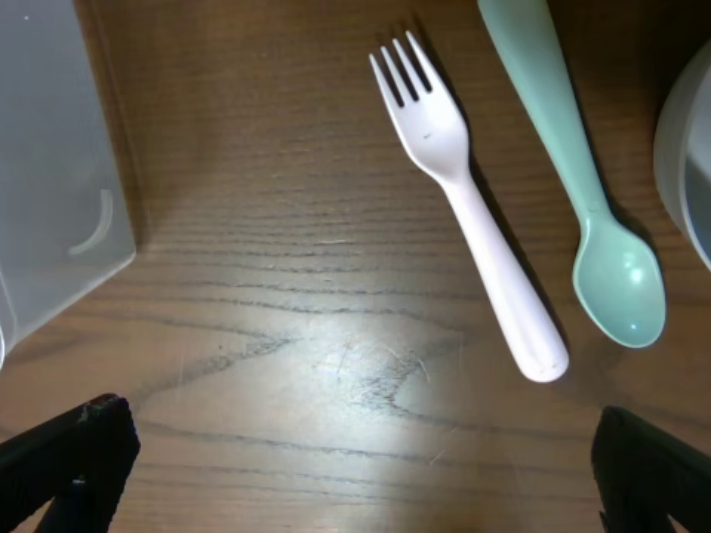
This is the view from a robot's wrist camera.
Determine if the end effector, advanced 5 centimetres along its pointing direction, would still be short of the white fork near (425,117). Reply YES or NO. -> YES
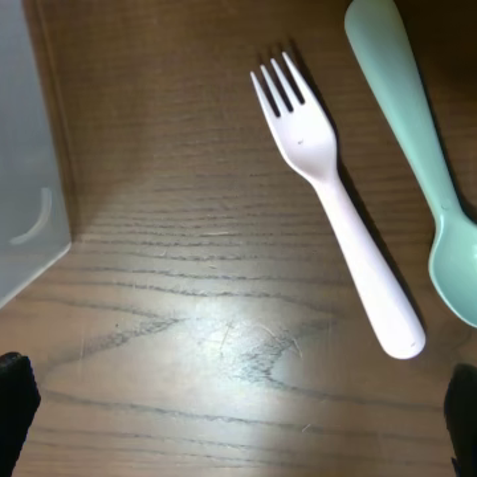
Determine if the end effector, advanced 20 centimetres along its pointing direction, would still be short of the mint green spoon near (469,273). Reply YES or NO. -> NO
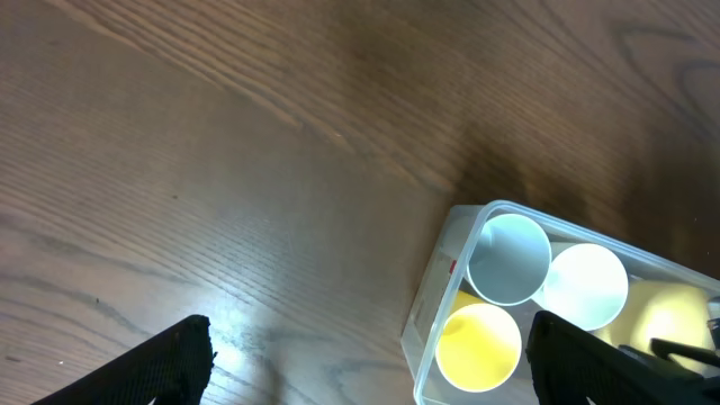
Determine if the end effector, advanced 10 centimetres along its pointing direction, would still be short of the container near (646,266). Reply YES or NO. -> YES
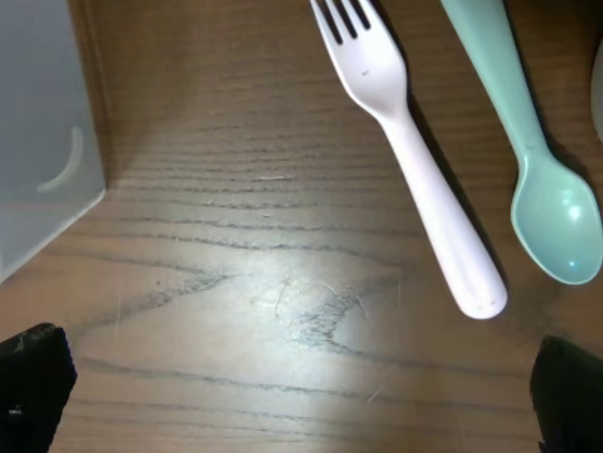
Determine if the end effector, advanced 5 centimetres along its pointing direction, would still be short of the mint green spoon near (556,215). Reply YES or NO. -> YES
